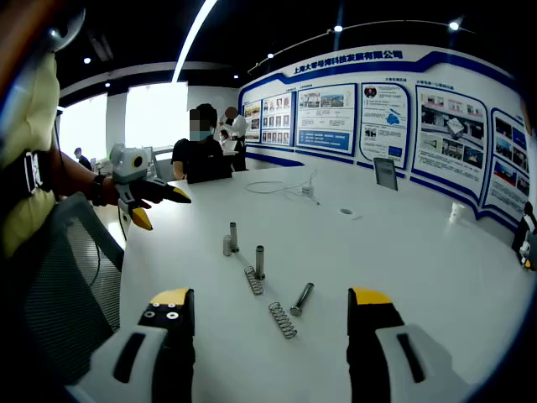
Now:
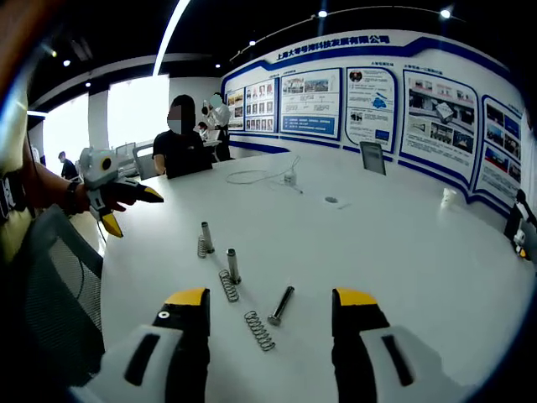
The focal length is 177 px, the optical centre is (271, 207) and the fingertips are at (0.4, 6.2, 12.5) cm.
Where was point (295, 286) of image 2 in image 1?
[313, 283]
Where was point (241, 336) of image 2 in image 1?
[265, 324]
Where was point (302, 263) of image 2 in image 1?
[320, 264]
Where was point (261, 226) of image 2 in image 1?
[282, 231]
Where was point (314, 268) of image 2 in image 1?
[330, 269]
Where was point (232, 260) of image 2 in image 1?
[259, 257]
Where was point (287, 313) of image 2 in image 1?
[307, 307]
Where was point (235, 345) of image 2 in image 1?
[259, 333]
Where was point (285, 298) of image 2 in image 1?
[305, 293]
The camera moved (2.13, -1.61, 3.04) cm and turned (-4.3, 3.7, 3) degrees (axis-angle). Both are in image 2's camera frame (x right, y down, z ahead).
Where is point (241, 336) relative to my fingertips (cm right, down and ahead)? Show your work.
In image 1: (265, 324)
Lens distortion: too large to triangulate
Estimated depth ~ 16.0 cm
Right of the camera ~ -3.4 cm
Down from the camera ~ 14.6 cm
From the fingertips = (right, down, depth) - fingertips = (-3.4, 14.6, 16.0) - (0.4, 6.2, 12.5) = (-3.8, 8.4, 3.5) cm
Would the fingertips close on that exact spot? no
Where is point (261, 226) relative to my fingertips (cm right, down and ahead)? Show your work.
In image 1: (282, 231)
Lens distortion: small
Corrected for the turn = (282, 231) rotated by (4.3, -3.7, -3) degrees = (271, 217)
Disparity in x = 271 - 261 = 10 px
Pixels from centre = 271 - 271 = 0 px
Depth = (focal length * move right - pixels from centre * move ahead) / disparity = (177 * 2.13 - 0 * 3.04) / 10 = (377.01 - 0) / 10 = 377.01 / 10 = 37.7 cm
Right of the camera = (x - centre x) * depth / focal length = (261 - 271) * 37.7 / 177 = -2.1 cm
Down from the camera = (y - centre y) * depth / focal length = (226 - 207) * 37.7 / 177 = 4.0 cm
From the fingertips = (right, down, depth) - fingertips = (-2.1, 4.0, 37.7) - (0.4, 6.2, 12.5) = (-2.5, -2.2, 25.2) cm
Would the fingertips close on that exact spot? no
